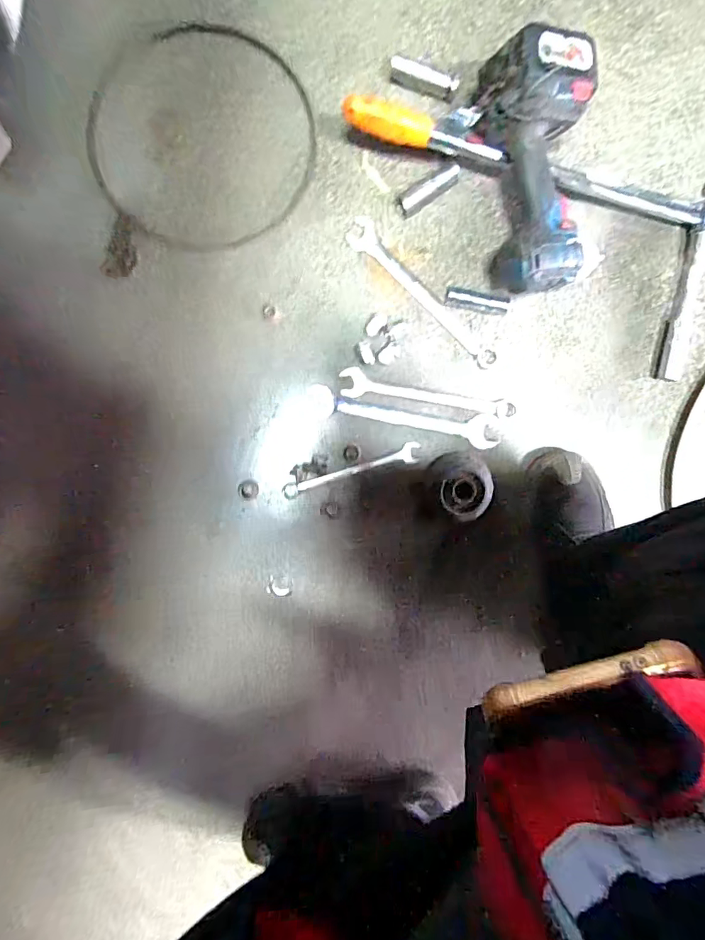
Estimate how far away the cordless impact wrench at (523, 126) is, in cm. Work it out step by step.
Opposite edges: (538, 22), (516, 294)
True span across the line of sight ≈ 30.9 cm
Span in pixels = √((538 − 516)² + (294 − 22)²) = 273 px
Focal length ≈ 460 px
Depth = focal length × true span ÷ span in pixels = 460 × 30.9 ÷ 273 = 52.1 cm
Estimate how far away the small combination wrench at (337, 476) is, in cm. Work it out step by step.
Opposite edges: (283, 494), (420, 448)
True span across the line of sight ≈ 18.7 cm
Span in pixels = √((420 − 283)² + (494 − 448)²) = 145 px
Depth = focal length × true span ÷ span in pixels = 460 × 18.7 ÷ 145 = 59.3 cm
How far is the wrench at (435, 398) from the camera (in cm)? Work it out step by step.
Opposite edges: (341, 388), (515, 411)
True span across the line of sight ≈ 22.3 cm
Span in pixels = √((515 − 341)² + (411 − 388)²) = 176 px
Depth = focal length × true span ÷ span in pixels = 460 × 22.3 ÷ 176 = 58.3 cm
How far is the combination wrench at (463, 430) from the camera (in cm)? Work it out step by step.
Opposite edges: (310, 400), (499, 436)
True span across the line of sight ≈ 24.4 cm
Span in pixels = √((499 − 310)² + (436 − 400)²) = 192 px
Depth = focal length × true span ÷ span in pixels = 460 × 24.4 ÷ 192 = 58.5 cm
